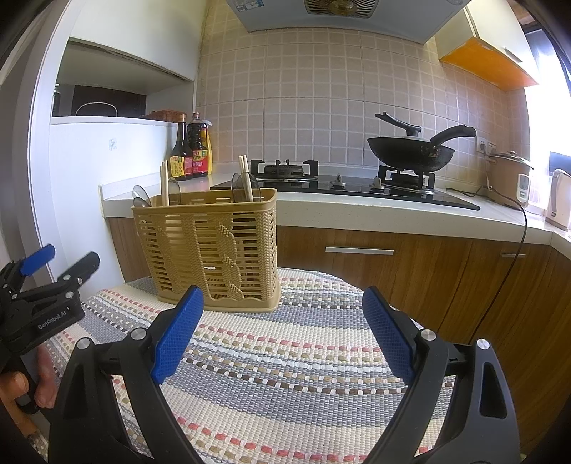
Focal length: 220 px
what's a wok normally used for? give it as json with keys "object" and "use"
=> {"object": "wok", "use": "stir-frying and cooking food"}
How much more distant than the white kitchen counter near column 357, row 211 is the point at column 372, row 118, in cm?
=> 44.3
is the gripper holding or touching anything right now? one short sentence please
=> no, the gripper's jaws are open and empty.
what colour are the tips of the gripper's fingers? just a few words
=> bright blue
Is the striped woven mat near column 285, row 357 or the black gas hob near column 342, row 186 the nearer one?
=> striped woven mat
